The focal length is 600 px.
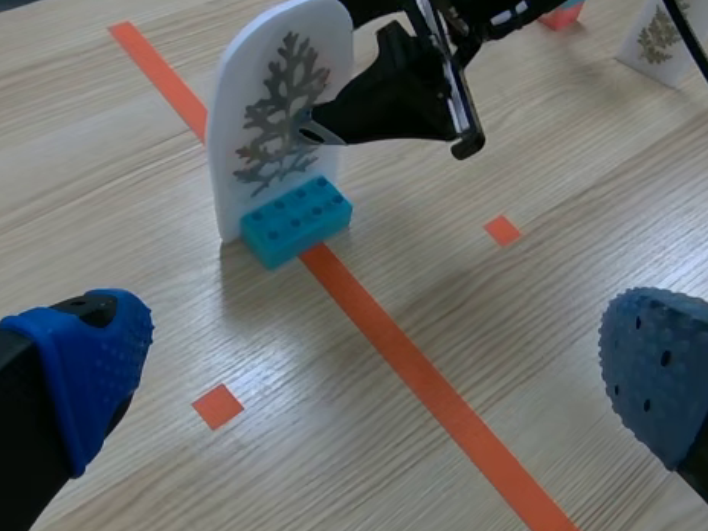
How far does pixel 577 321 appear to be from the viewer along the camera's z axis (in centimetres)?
36.8

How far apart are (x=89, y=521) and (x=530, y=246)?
303 mm

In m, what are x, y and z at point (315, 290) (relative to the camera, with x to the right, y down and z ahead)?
(-0.024, 0.015, 0.361)

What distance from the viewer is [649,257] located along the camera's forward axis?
0.403 meters

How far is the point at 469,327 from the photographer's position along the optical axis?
35.7cm

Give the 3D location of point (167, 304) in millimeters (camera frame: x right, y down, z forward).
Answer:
(-109, 23, 345)

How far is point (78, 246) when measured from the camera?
0.363 m

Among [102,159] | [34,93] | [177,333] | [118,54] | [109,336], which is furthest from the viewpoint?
[118,54]

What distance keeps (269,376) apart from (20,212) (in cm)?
19.7

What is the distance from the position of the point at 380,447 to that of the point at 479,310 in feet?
0.353

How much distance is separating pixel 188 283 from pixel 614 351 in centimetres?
28.8

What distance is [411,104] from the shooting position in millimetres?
279

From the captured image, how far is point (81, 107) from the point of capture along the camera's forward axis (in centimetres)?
43.2

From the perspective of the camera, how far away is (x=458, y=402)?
0.328 metres

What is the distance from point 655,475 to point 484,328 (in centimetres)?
11.7

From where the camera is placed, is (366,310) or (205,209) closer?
(366,310)

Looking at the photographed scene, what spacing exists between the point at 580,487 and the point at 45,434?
29.1 centimetres

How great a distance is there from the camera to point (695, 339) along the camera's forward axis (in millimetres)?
87

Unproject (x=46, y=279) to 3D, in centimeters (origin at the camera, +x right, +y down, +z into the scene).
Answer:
(-18.2, 0.9, 34.7)

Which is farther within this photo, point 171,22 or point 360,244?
point 171,22

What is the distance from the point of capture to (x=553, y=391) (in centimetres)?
33.8

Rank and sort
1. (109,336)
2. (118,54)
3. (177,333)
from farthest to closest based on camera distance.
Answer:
(118,54), (177,333), (109,336)

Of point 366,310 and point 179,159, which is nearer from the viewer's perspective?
point 366,310
